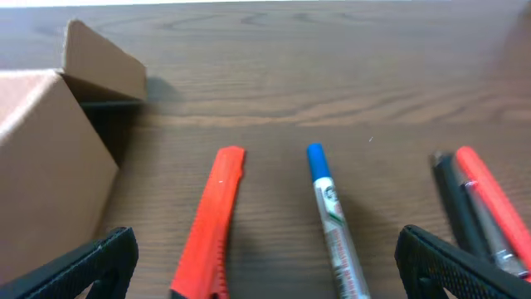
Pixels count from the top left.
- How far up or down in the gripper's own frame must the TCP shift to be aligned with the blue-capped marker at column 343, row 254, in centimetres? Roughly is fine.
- 7 centimeters down
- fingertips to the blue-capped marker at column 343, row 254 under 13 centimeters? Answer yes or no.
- Yes
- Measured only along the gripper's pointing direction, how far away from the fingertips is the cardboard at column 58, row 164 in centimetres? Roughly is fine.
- ~7 centimeters
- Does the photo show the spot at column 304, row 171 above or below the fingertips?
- Above
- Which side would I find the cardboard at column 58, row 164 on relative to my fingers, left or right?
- Left
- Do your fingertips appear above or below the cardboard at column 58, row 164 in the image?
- Below
